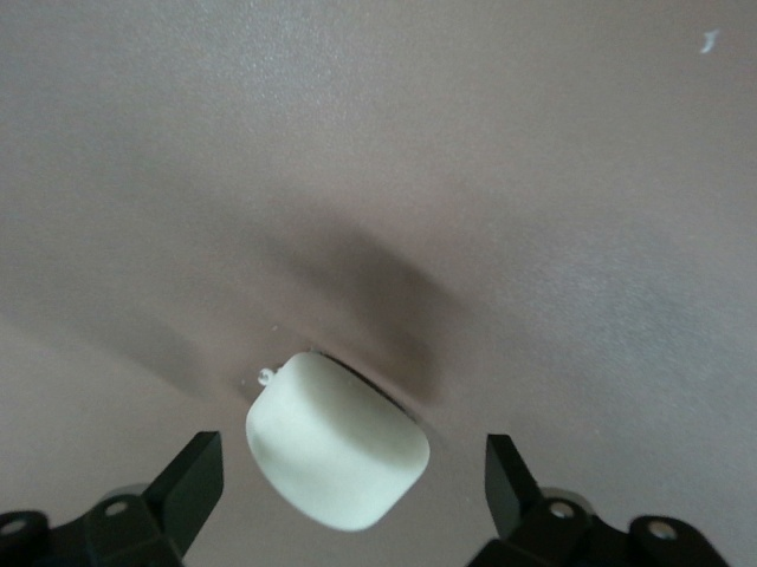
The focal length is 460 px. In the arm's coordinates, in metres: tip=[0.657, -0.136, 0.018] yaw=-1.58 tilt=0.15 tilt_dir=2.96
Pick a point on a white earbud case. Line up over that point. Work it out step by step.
White earbud case: at (336, 441)
Where the gripper would land: (353, 461)
Offset right in the picture ~ -0.004 m
Offset up in the picture ~ 0.016 m
Picture right, in the arm's axes = (cos(yaw), sin(yaw)) = (cos(-1.58), sin(-1.58)) = (-0.009, -1.000)
Picture up, in the arm's axes = (-sin(yaw), cos(yaw)) = (1.000, -0.009)
Move = offset right * picture right + offset up * picture up = -0.004 * (-0.009, -1.000) + 0.016 * (1.000, -0.009) = (0.016, 0.004) m
Goal = tip + move = (0.657, -0.136) + (0.016, 0.004) = (0.673, -0.132) m
Length of the move = sqrt(0.016**2 + 0.004**2) = 0.016 m
Already lined up (within 0.02 m)? 0.016 < 0.02, so yes
